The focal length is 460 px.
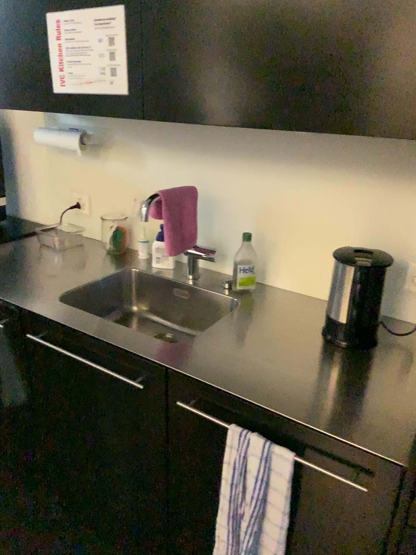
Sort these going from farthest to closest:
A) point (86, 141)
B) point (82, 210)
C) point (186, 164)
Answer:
point (82, 210) → point (86, 141) → point (186, 164)

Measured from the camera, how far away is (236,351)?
1.19m

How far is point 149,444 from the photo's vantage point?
1.25 m

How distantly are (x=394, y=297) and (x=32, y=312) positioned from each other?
1.08m

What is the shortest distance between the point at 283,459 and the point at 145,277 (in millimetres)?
915

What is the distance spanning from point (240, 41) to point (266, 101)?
0.15 m

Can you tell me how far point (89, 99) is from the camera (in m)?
1.34

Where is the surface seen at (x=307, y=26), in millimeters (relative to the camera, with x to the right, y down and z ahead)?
(207, -504, 947)

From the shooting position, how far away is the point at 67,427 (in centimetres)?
146

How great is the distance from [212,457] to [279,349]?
0.32m

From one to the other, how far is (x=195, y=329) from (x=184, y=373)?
0.48 meters

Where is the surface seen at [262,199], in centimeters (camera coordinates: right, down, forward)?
(18, -24, 152)

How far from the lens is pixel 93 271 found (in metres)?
1.66

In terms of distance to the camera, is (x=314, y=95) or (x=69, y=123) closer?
(x=314, y=95)

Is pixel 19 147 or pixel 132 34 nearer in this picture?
pixel 132 34

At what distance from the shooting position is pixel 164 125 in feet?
5.39

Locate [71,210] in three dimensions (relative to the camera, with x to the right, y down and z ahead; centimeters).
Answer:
(-60, -27, 205)

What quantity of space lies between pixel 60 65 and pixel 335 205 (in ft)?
3.00

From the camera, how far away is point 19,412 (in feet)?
5.34

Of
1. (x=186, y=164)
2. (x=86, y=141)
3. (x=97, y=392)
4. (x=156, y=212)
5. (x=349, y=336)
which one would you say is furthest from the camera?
(x=86, y=141)

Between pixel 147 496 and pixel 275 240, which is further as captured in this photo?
pixel 275 240

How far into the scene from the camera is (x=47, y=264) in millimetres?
1706

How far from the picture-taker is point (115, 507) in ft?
4.75
